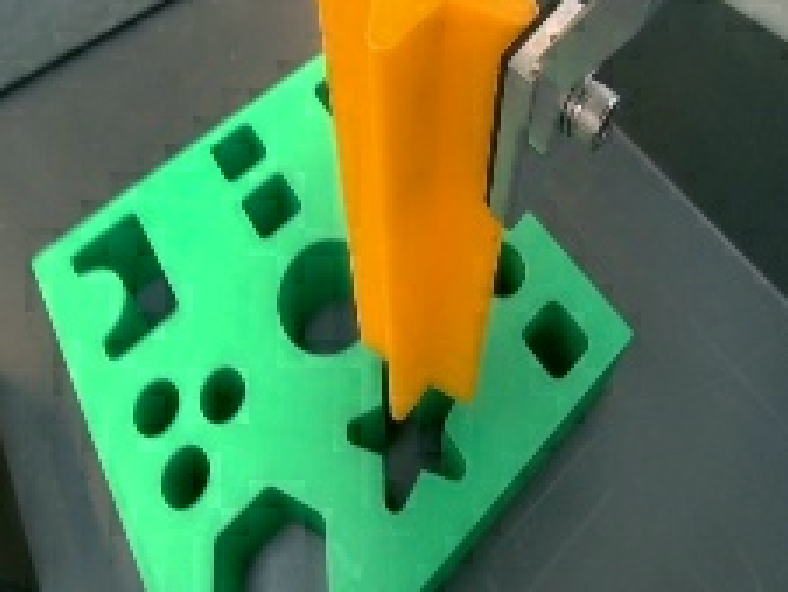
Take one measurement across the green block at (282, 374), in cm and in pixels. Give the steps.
True size ≈ 23.7 cm
Endpoints: (113, 204), (459, 551)
Apparent size = √((459 - 113)² + (551 - 204)²) = 490 px
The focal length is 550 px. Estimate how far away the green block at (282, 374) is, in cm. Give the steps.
Depth = focal length × true size / apparent size = 550 × 23.7 / 490 = 26.6 cm
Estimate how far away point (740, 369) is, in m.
0.317
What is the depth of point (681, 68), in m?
0.343
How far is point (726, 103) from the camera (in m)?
0.327
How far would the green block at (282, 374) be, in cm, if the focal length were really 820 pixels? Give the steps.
Depth = focal length × true size / apparent size = 820 × 23.7 / 490 = 39.7 cm
